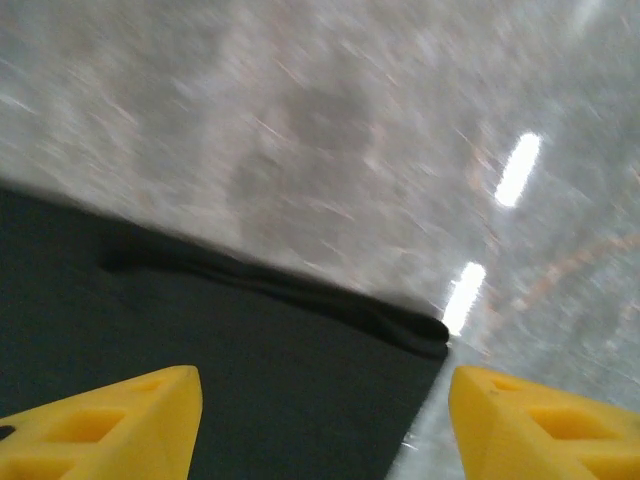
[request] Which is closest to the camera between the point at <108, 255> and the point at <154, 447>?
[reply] the point at <154, 447>
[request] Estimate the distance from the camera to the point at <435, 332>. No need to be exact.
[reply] 163 millimeters
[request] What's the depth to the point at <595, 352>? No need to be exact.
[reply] 165 millimeters
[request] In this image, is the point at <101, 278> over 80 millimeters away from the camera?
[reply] yes
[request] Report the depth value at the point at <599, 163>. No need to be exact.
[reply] 142 millimeters
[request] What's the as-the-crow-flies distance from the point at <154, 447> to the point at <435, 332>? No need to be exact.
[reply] 120 millimeters
